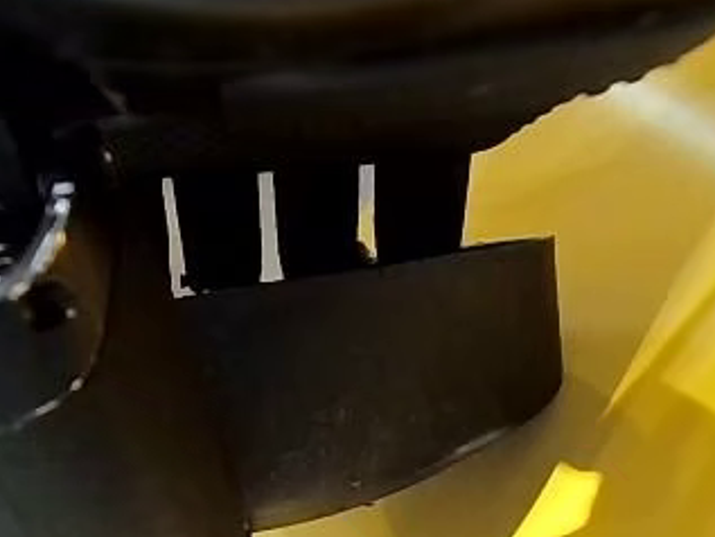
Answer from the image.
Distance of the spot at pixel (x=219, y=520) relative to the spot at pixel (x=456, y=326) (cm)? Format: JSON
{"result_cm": 4.8}
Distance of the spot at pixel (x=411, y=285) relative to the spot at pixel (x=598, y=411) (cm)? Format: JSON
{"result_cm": 5.9}
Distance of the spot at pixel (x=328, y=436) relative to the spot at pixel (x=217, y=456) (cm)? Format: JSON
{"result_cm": 2.1}
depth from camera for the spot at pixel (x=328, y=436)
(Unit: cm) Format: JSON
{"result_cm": 8.7}
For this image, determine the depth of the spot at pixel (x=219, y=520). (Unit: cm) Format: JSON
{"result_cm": 6.7}
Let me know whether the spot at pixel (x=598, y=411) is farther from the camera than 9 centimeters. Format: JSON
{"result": true}
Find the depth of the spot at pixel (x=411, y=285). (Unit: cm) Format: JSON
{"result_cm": 9.6}
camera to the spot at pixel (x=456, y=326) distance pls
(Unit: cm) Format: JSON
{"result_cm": 10.2}
